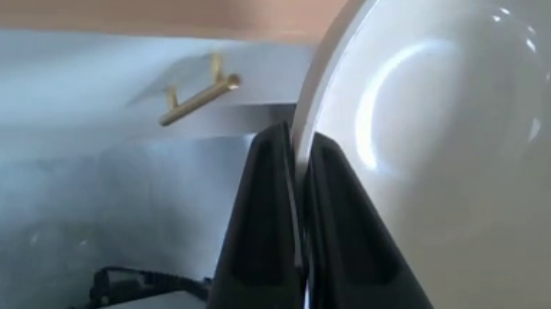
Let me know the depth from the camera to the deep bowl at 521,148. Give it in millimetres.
approximately 175 millimeters

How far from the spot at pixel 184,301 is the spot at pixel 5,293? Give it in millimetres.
approximately 337 millimeters

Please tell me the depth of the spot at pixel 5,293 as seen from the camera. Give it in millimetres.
approximately 816 millimeters

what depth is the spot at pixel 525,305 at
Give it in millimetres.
approximately 165 millimeters

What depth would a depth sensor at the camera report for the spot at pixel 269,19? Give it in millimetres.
approximately 247 millimeters

